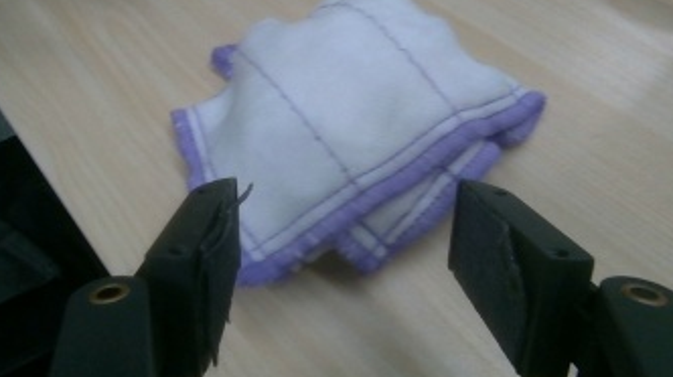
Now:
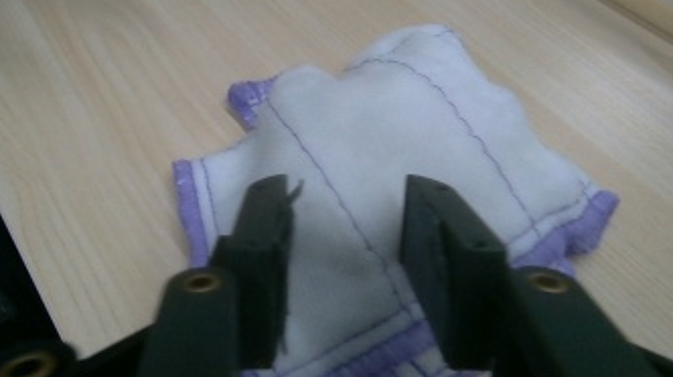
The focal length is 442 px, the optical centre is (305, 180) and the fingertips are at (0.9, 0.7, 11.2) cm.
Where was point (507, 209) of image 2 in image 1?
[430, 101]
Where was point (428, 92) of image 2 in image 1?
[364, 21]
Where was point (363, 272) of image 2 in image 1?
[315, 156]
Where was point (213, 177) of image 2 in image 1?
[203, 117]
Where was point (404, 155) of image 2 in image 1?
[343, 68]
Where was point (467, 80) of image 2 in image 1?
[398, 9]
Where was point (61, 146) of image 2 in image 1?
[81, 114]
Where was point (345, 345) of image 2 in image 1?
[307, 214]
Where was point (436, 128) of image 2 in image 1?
[368, 46]
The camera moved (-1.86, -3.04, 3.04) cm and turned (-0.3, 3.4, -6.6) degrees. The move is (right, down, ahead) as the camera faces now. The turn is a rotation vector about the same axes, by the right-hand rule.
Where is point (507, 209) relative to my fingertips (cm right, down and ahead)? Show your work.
Match in image 1: (430, 101)
Lens distortion: small
With the camera's turn undone = (430, 101) rotated by (0.3, -3.4, 6.6) degrees = (410, 113)
Disparity in x = 410 − 507 = -97 px
Pixels from centre = 410 − 305 = 105 px
Depth = (focal length × move right − pixels from centre × move ahead) ÷ disparity = (442 × (-1.86) − 105 × 3.04) ÷ (-97) = (-822.12 − 319.2) ÷ (-97) = -1141.32 ÷ (-97) = 11.8 cm
Right of the camera = (x − centre x) × depth ÷ focal length = (507 − 305) × 11.8 ÷ 442 = 5.4 cm
Down from the camera = (y − centre y) × depth ÷ focal length = (209 − 180) × 11.8 ÷ 442 = 0.8 cm
Offset = (right, down, depth) − fingertips = (5.4, 0.8, 11.8) − (0.9, 0.7, 11.2) = (4.5, 0.1, 0.6) cm
Would the fingertips close on that exact spot? maybe
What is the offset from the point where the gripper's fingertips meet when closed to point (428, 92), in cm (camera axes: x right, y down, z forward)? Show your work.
Match in image 1: (364, 21)
Lens distortion: small
With the camera's turn undone = (364, 21) rotated by (0.3, -3.4, 6.6) degrees = (355, 26)
Disparity in x = 355 − 428 = -73 px
Pixels from centre = 355 − 305 = 50 px
Depth = (focal length × move right − pixels from centre × move ahead) ÷ disparity = (442 × (-1.86) − 50 × 3.04) ÷ (-73) = (-822.12 − 152) ÷ (-73) = -974.12 ÷ (-73) = 13.3 cm
Right of the camera = (x − centre x) × depth ÷ focal length = (428 − 305) × 13.3 ÷ 442 = 3.7 cm
Down from the camera = (y − centre y) × depth ÷ focal length = (92 − 180) × 13.3 ÷ 442 = -2.6 cm
Offset = (right, down, depth) − fingertips = (3.7, -2.6, 13.3) − (0.9, 0.7, 11.2) = (2.8, -3.3, 2.1) cm
Would the fingertips close on that exact spot? no
